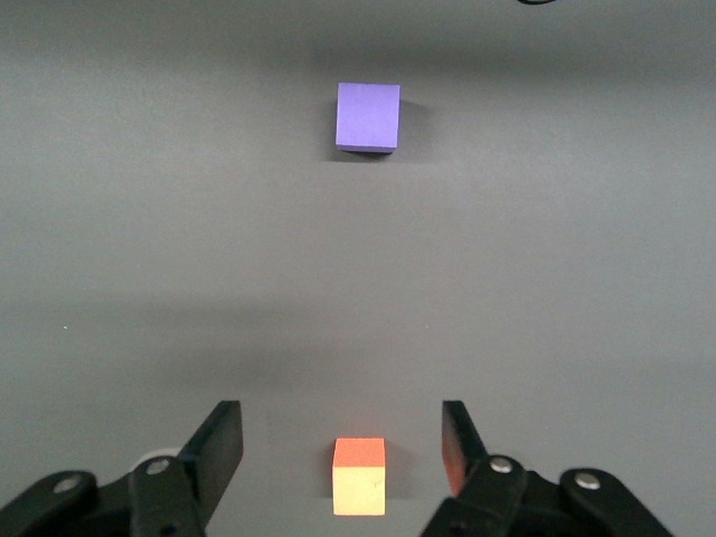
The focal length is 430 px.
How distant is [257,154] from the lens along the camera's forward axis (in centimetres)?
49.4

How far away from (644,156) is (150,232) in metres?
0.578

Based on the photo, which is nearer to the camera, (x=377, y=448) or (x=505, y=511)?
(x=505, y=511)

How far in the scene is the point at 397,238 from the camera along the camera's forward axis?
50.7 centimetres

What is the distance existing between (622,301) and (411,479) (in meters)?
0.344

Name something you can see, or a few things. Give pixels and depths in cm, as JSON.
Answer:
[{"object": "orange block", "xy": [358, 476], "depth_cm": 49.6}]

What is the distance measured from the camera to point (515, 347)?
52.7 cm

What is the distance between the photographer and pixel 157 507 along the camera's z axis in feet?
0.298

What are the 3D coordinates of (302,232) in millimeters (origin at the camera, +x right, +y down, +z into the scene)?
(-68, -45, 507)

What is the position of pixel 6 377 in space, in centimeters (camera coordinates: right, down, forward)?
(-45.1, 13.7, 54.6)

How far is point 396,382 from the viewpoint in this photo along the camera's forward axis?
0.537 metres

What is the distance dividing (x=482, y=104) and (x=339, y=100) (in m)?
0.166

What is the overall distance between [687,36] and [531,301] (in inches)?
13.01

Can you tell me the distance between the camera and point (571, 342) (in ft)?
1.721

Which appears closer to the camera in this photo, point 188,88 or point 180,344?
point 188,88

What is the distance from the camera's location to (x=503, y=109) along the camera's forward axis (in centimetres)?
48.1

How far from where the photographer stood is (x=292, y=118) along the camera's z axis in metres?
0.486

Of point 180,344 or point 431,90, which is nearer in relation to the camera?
point 431,90
